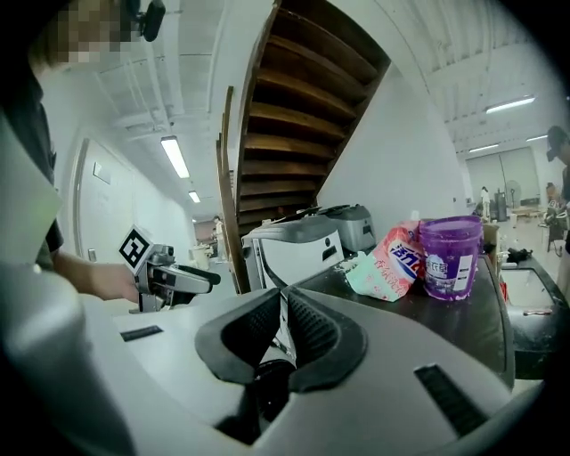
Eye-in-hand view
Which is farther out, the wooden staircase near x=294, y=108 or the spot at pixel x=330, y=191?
the spot at pixel x=330, y=191

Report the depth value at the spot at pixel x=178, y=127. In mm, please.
1254 millimeters

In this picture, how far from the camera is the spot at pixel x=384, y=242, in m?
0.31 meters

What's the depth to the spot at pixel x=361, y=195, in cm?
143 centimeters

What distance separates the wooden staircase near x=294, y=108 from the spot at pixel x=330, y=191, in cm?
114 centimeters

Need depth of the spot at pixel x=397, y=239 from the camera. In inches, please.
11 inches

